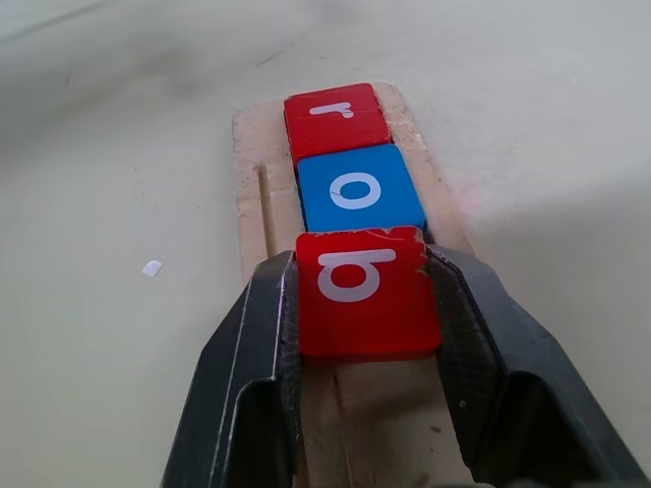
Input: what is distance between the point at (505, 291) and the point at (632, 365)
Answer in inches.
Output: About 1.7 in
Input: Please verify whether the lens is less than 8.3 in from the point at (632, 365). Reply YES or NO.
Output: YES
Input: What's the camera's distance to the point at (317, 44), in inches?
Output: About 6.6 in
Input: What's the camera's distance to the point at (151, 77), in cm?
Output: About 16.6 cm
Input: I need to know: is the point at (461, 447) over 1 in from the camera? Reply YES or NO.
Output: YES
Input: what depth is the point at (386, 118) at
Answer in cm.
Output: About 13.6 cm
